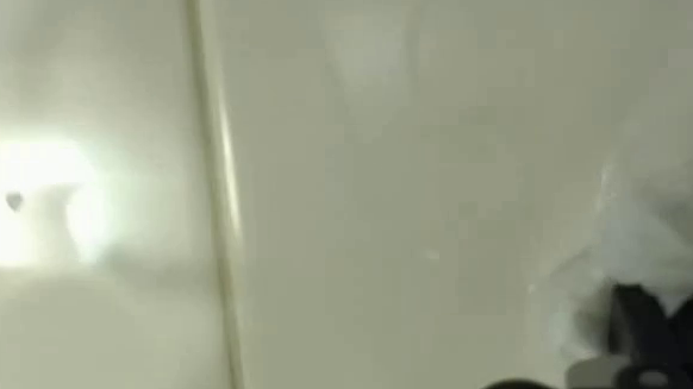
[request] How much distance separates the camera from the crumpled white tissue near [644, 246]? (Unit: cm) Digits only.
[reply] 15.6
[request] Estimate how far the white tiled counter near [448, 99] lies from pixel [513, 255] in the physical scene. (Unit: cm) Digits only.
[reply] 3.3
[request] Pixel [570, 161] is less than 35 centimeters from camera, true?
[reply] Yes.
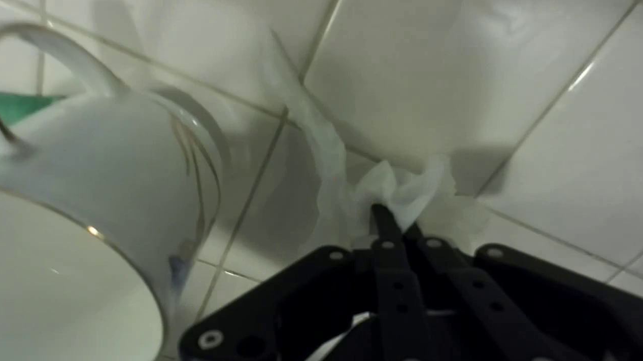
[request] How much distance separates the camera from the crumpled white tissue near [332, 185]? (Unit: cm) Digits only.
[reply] 17.4
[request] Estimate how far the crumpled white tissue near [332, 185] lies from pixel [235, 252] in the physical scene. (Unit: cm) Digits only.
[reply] 9.1
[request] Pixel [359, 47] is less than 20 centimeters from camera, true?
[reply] Yes.
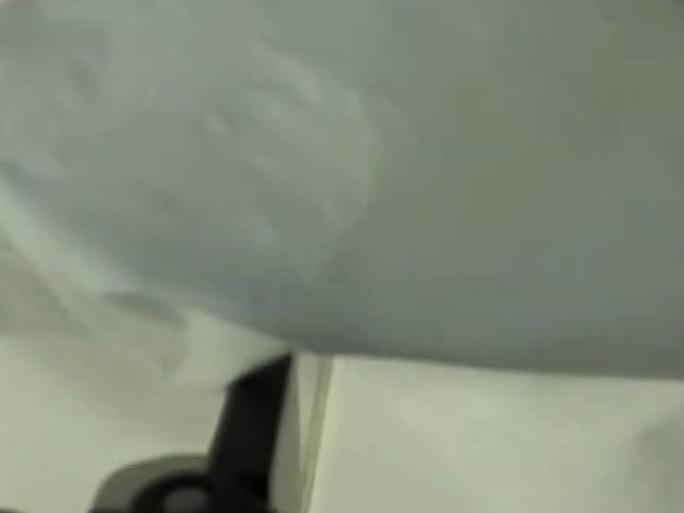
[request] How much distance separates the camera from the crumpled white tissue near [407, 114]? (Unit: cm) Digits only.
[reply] 16.2
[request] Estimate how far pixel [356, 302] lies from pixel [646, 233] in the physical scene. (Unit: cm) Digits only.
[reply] 4.2
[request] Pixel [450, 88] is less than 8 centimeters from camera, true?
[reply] No.
